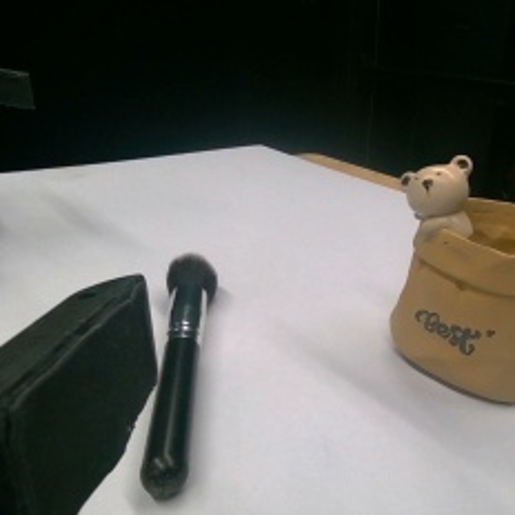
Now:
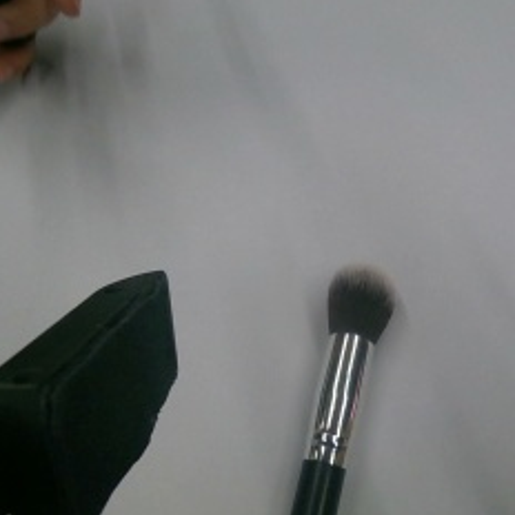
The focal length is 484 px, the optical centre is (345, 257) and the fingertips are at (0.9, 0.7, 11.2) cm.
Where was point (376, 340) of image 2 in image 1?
[209, 294]
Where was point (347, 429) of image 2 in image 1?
[197, 321]
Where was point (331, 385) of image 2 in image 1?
[180, 302]
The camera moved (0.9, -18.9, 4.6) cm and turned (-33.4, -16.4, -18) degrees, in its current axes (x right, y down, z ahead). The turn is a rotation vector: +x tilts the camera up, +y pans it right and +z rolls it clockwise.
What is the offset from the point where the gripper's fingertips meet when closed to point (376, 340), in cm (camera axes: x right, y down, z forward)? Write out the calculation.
Same point in image 1: (209, 294)
Lens distortion: small
Corrected for the turn = (209, 294) rotated by (33.4, 16.4, 18) degrees = (387, -33)
Disparity in y = -33 − 340 = -373 px
Pixels from centre = -33 − 257 = -290 px
Depth = (focal length × move down − pixels from centre × move ahead) / disparity = (484 × (-18.9) − (-290) × 4.6) / (-373) = (-9147.6 − (-1334)) / (-373) = -7813.6 / (-373) = 20.9 cm
Right of the camera = (x − centre x) × depth / focal length = (376 − 345) × 20.9 / 484 = 1.3 cm
Down from the camera = (y − centre y) × depth / focal length = (340 − 257) × 20.9 / 484 = 3.6 cm
From the fingertips = (right, down, depth) − fingertips = (1.3, 3.6, 20.9) − (0.9, 0.7, 11.2) = (0.4, 2.9, 9.7) cm
Is that point where the fingertips would close? no
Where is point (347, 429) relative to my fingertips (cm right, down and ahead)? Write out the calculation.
Same point in image 1: (197, 321)
Lens distortion: small
Corrected for the turn = (197, 321) rotated by (33.4, 16.4, 18) degrees = (367, -3)
Disparity in y = -3 − 429 = -432 px
Pixels from centre = -3 − 257 = -260 px
Depth = (focal length × move down − pixels from centre × move ahead) / disparity = (484 × (-18.9) − (-260) × 4.6) / (-432) = (-9147.6 − (-1196)) / (-432) = -7951.6 / (-432) = 18.4 cm
Right of the camera = (x − centre x) × depth / focal length = (347 − 345) × 18.4 / 484 = 0.1 cm
Down from the camera = (y − centre y) × depth / focal length = (429 − 257) × 18.4 / 484 = 6.5 cm
From the fingertips = (right, down, depth) − fingertips = (0.1, 6.5, 18.4) − (0.9, 0.7, 11.2) = (-0.8, 5.8, 7.2) cm
Is that point where the fingertips would close? no
